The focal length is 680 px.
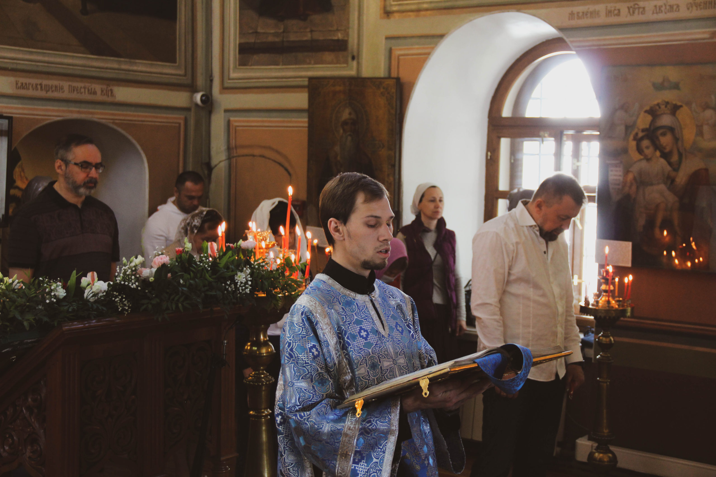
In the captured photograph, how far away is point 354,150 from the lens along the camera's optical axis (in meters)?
6.14

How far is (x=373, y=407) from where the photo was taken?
1.79m

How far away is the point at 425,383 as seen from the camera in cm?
169

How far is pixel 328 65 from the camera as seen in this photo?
6.45 metres

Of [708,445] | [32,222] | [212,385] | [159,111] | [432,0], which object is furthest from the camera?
[159,111]

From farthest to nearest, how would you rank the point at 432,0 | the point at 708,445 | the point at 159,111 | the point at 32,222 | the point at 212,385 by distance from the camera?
the point at 159,111 → the point at 432,0 → the point at 708,445 → the point at 32,222 → the point at 212,385

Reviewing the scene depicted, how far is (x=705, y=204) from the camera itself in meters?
4.48

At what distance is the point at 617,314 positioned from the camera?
4160 mm

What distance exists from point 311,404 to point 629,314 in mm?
3023

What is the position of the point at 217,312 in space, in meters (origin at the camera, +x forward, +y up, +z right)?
(3.40, -0.37, -0.71)

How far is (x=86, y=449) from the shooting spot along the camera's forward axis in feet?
9.55

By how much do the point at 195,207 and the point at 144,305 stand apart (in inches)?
125

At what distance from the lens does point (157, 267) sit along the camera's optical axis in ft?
10.3

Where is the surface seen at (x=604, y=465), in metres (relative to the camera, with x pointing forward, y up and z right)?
(4.36, -1.47, 1.59)

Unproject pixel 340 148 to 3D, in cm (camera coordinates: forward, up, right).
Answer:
(618, 82, -16)

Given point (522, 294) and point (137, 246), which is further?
point (137, 246)

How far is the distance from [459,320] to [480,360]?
3.63 metres

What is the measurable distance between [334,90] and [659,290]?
3.24 meters

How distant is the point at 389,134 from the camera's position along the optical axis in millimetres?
6047

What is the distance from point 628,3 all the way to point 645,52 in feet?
1.25

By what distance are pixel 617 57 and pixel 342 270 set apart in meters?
3.67

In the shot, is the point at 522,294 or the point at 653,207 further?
the point at 653,207

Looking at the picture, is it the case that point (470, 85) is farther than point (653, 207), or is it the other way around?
point (470, 85)
